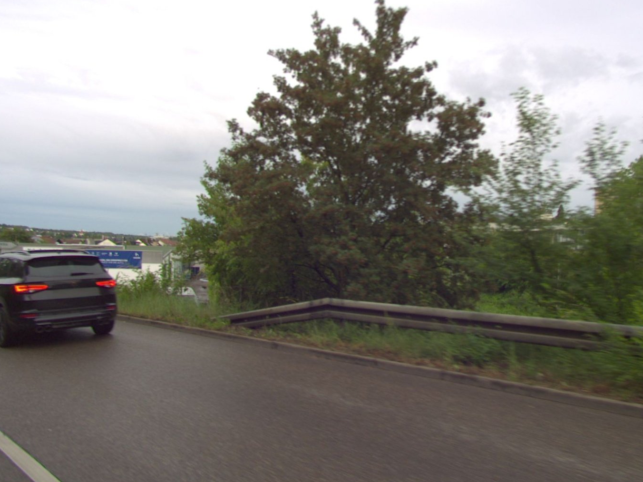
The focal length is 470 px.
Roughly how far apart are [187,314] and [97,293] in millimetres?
3000

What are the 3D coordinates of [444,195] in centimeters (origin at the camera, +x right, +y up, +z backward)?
(264, 95, -1003)

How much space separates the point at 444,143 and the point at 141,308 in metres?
6.51

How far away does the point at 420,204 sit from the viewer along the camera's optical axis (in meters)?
8.79

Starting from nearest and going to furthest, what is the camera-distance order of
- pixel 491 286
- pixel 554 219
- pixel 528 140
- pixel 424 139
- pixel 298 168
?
pixel 554 219, pixel 528 140, pixel 424 139, pixel 298 168, pixel 491 286

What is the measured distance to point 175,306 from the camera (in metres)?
11.0

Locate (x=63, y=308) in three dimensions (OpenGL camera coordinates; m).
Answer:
(-3.72, -0.95, -7.00)

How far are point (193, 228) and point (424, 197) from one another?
12.6 metres

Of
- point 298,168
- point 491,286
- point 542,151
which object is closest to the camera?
point 542,151

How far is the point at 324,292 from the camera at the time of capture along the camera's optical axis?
1227 cm

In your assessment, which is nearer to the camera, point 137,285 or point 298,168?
point 137,285

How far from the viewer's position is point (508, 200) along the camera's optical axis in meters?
6.36

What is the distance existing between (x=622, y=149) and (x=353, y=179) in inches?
241

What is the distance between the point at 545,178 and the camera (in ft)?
23.7

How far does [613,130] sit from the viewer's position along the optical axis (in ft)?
19.7

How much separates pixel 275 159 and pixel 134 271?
413 centimetres

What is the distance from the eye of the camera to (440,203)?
8.34 metres

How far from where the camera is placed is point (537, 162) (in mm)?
7038

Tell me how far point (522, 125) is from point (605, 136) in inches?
41.1

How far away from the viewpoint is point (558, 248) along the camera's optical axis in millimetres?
6602

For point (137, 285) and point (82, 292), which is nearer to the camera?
point (82, 292)

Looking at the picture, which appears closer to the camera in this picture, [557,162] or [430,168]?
[557,162]

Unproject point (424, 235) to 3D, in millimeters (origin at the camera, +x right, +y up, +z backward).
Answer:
(2057, 119, -9394)
